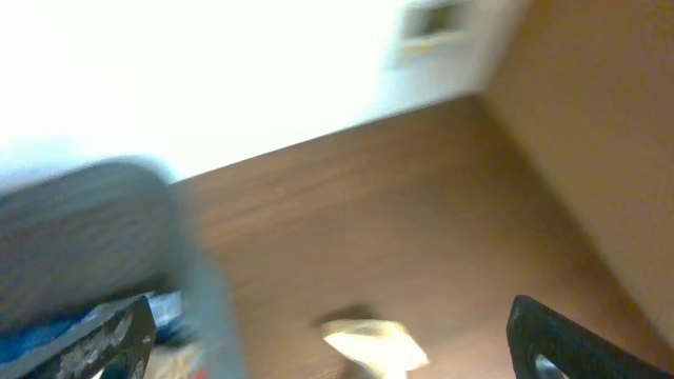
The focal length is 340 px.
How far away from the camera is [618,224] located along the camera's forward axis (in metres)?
0.518

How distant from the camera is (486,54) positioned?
647mm

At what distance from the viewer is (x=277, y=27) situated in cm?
44.5

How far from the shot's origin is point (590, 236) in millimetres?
573

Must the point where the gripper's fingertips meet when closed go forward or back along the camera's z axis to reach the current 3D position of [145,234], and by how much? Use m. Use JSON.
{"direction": "forward", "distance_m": 0.324}

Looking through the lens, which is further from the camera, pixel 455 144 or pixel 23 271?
pixel 455 144

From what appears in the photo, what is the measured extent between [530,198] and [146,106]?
64.5cm

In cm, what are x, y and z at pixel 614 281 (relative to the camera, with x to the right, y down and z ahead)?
(44.9, 14.9, 54.1)

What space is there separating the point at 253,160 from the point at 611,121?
22.71 inches

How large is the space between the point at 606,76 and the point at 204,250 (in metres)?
0.656

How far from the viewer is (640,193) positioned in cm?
47.2

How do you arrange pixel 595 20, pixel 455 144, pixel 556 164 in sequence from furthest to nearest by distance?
1. pixel 455 144
2. pixel 556 164
3. pixel 595 20

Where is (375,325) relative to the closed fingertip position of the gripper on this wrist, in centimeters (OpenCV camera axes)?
(5.6, 15.1, 36.6)

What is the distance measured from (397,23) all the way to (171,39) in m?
0.314

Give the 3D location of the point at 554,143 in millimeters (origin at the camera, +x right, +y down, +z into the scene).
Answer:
(381, -77, 586)

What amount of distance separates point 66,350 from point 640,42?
59.4 cm

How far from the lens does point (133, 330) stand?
8.3cm

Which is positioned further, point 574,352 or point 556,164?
point 556,164

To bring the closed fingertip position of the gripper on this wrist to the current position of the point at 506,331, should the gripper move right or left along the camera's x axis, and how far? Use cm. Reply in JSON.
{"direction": "right", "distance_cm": 4.5}

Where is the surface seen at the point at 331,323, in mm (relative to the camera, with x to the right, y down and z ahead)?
(-4, 205, 517)

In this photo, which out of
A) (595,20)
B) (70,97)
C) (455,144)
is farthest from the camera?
(455,144)

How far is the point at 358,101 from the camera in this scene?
0.634m

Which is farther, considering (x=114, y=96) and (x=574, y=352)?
(x=114, y=96)

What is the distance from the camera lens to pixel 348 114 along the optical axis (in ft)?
2.143

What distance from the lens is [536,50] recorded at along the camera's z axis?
560 mm

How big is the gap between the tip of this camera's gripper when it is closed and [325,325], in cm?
45.5

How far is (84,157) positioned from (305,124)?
0.354 meters
